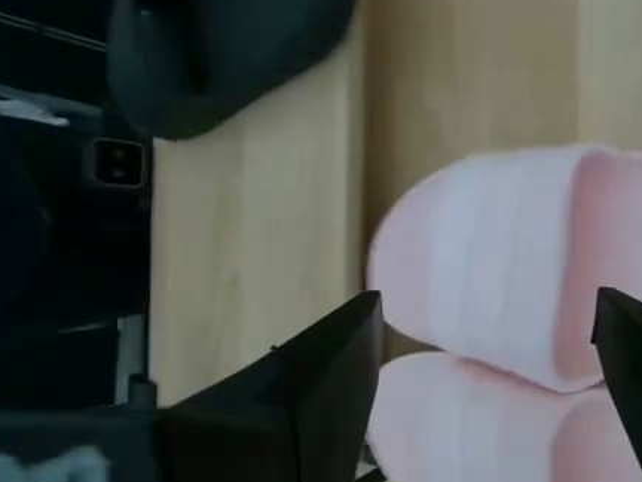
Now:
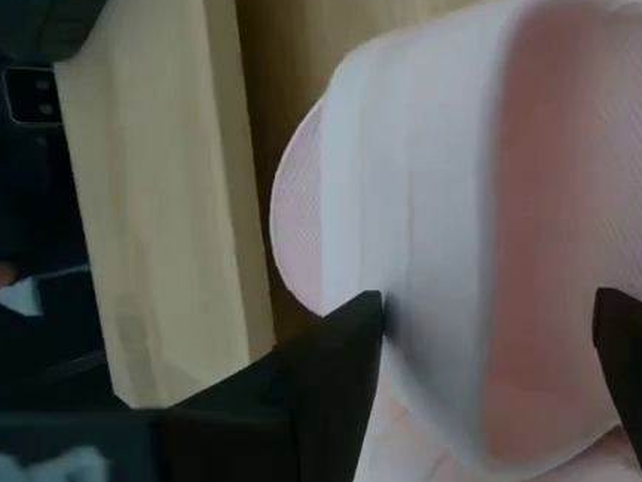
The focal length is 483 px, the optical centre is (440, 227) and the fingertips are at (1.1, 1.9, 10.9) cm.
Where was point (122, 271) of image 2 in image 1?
[202, 305]
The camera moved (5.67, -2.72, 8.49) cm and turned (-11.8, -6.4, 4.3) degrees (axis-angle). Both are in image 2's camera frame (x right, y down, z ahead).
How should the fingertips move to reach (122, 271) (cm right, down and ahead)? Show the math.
In image 1: (202, 305)
Lens distortion: small
Corrected for the turn = (202, 305) rotated by (11.8, 6.4, -4.3) degrees = (271, 218)
Shift in x = 271 − 122 = 149 px
Pixels from centre = 271 − 440 = -169 px
Depth = (focal length × move right − pixels from centre × move ahead) / shift = (483 × 5.67 − (-169) × 8.49) / 149 = (2738.61 − (-1434.81)) / 149 = 4173.42 / 149 = 28.0 cm
Right of the camera ≈ -18.6 cm
Down from the camera ≈ 2.6 cm
Offset = (right, down, depth) − fingertips = (-18.6, 2.6, 28.0) − (1.1, 1.9, 10.9) = (-19.7, 0.7, 17.1) cm
Between the fingers? no
